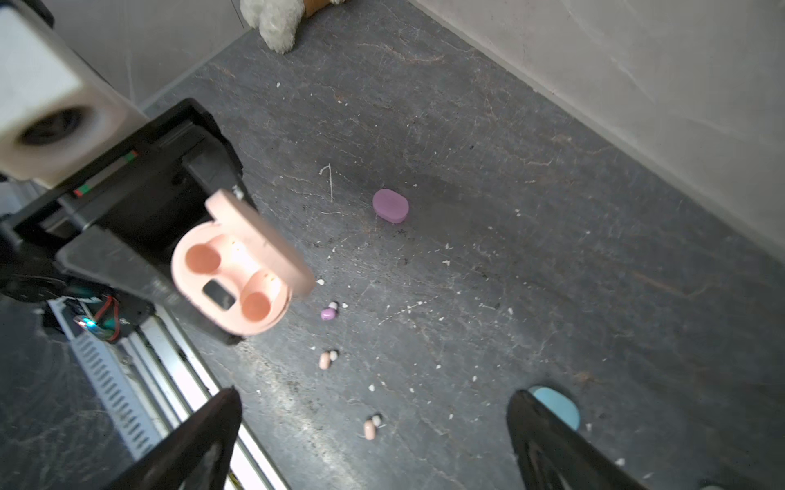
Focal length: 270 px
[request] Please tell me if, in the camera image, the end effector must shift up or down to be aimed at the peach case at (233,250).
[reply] up
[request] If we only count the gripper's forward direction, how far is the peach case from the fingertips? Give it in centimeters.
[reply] 6
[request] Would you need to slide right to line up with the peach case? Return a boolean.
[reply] False
